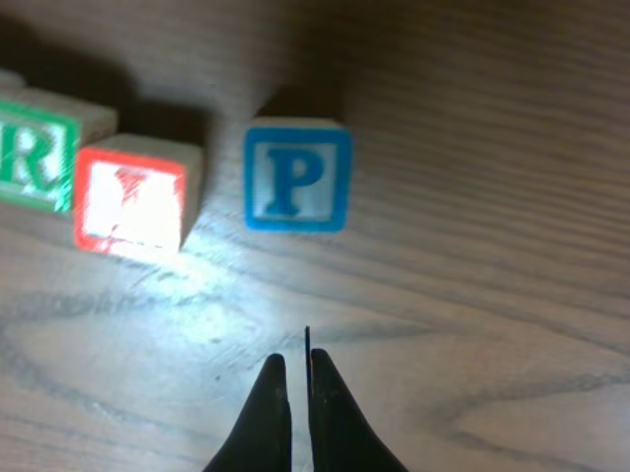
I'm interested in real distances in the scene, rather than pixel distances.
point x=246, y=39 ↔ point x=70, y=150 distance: 6.3 cm
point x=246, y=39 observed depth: 13.3 cm
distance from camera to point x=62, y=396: 17.4 cm
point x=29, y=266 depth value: 15.2 cm
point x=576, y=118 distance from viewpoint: 15.1 cm
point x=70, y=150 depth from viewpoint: 11.1 cm
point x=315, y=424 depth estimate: 6.8 cm
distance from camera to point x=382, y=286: 16.8 cm
